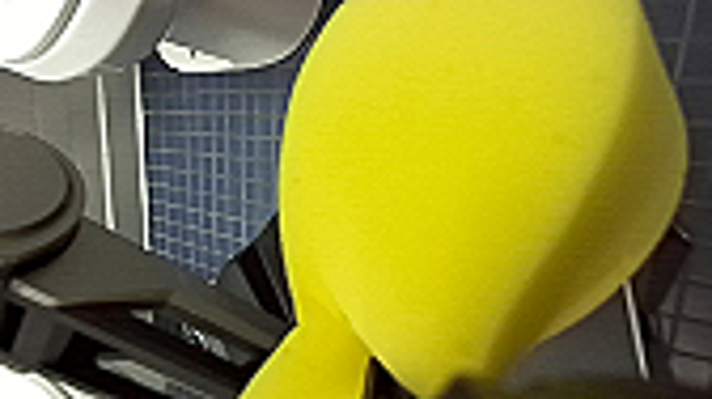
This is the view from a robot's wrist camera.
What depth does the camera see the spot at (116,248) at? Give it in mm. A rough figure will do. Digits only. 300
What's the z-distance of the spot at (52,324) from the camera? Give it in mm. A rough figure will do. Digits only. 267
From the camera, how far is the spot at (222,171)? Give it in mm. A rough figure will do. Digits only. 953
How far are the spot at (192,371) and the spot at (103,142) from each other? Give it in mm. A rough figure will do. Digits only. 1003
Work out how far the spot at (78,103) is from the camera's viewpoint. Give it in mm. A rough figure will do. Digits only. 983
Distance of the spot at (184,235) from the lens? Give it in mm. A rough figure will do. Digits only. 1072
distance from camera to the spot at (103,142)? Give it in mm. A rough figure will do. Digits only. 1047
